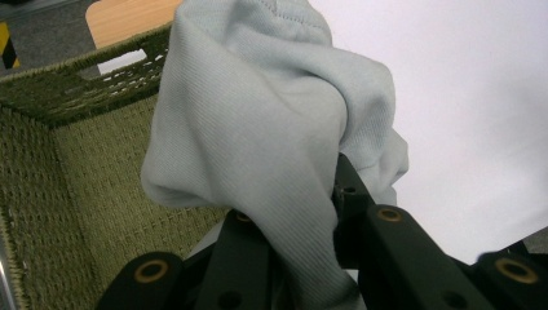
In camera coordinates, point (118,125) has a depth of 390 millimeters.
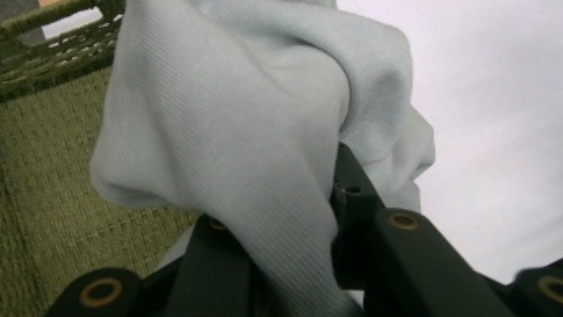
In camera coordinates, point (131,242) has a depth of 365 millimeters.
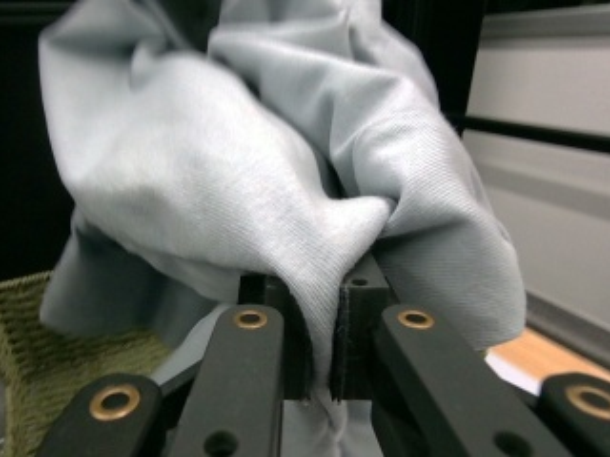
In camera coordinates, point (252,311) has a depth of 76 millimeters.
